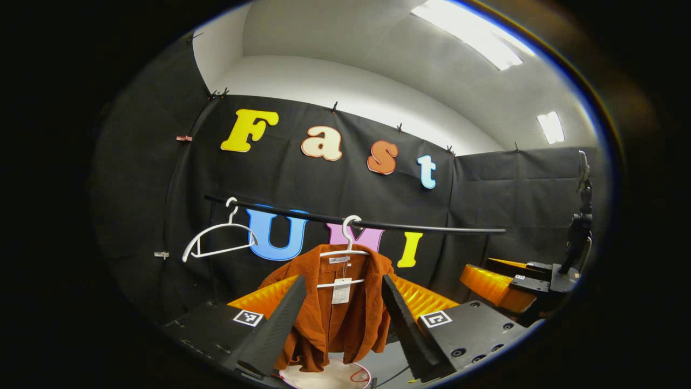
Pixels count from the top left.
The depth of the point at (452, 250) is 1009 millimetres.
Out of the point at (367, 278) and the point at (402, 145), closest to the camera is the point at (367, 278).
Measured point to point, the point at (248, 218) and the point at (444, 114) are 2371 millimetres apart.
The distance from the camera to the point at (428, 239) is 1032 millimetres.
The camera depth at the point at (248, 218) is 757 millimetres.
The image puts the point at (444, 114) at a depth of 1692 millimetres.
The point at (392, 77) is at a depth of 1685 millimetres.
